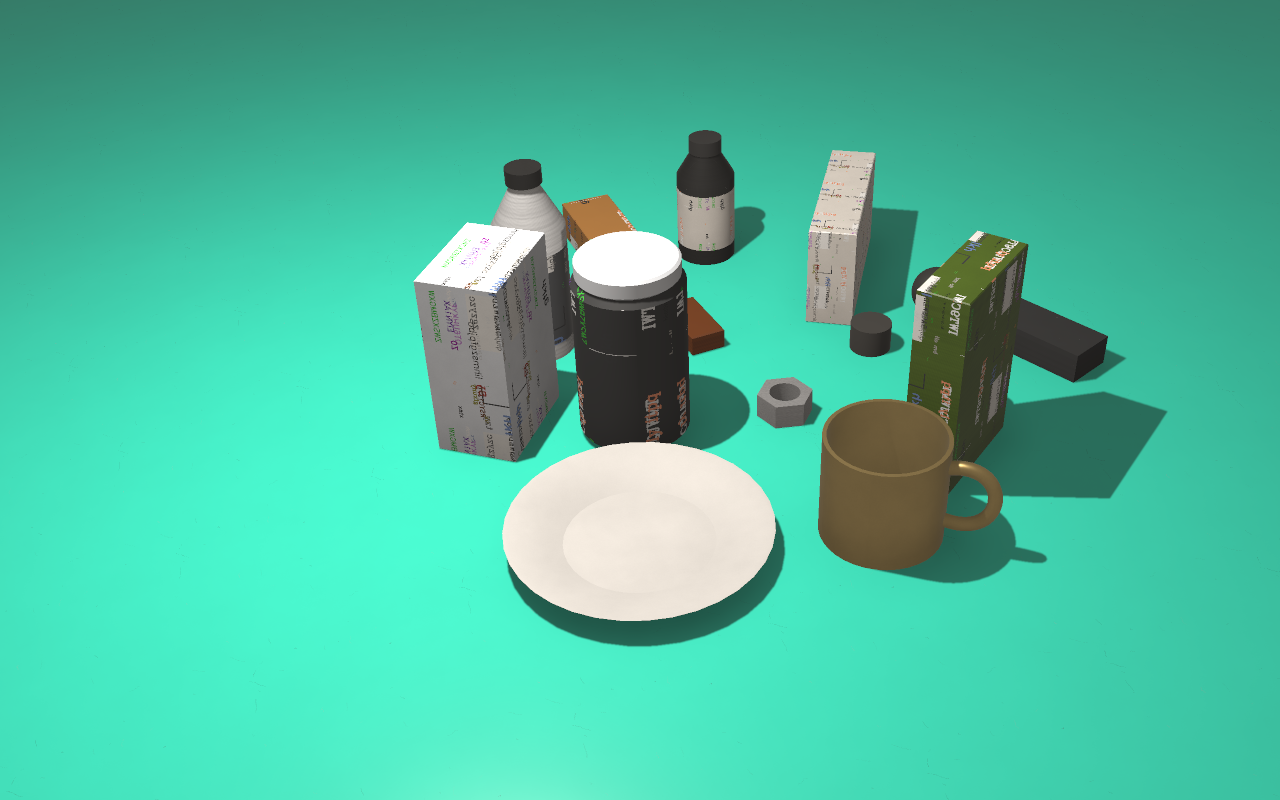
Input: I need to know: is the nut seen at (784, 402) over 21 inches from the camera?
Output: yes
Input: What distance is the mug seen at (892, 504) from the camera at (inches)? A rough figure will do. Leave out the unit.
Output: 36
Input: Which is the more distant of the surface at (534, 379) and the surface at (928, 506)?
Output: surface at (534, 379)
